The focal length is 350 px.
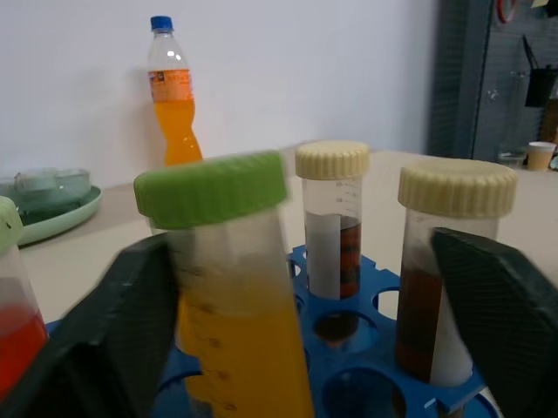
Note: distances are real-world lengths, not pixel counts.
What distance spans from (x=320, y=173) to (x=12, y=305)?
0.123 meters

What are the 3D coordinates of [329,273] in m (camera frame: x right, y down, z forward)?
(0.024, 0.031, 0.169)

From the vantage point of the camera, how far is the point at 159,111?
20.80 inches

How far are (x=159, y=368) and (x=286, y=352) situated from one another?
3.1 centimetres

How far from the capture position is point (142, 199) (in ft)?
0.258

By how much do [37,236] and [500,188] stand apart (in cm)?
44.9

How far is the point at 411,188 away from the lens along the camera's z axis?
107mm

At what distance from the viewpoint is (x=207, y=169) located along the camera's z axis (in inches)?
2.86

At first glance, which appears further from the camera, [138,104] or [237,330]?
[138,104]

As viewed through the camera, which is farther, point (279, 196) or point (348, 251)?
point (348, 251)

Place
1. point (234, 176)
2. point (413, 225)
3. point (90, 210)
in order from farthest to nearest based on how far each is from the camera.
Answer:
point (90, 210), point (413, 225), point (234, 176)

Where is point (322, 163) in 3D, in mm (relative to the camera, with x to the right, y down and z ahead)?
(18, -21, 151)

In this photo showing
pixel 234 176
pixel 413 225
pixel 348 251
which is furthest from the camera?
pixel 348 251

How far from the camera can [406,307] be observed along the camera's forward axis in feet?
0.389

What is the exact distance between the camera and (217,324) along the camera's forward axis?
0.082m

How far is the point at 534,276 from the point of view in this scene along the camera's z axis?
6.5 cm

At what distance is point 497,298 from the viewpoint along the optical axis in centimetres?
6.9

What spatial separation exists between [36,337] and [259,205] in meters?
0.102

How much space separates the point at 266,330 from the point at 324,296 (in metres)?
0.094

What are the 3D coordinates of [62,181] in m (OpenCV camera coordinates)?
(-0.273, -0.036, 0.425)

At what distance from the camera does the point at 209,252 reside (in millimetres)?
77

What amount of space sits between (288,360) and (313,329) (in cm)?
6.8

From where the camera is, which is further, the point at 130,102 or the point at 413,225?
the point at 130,102
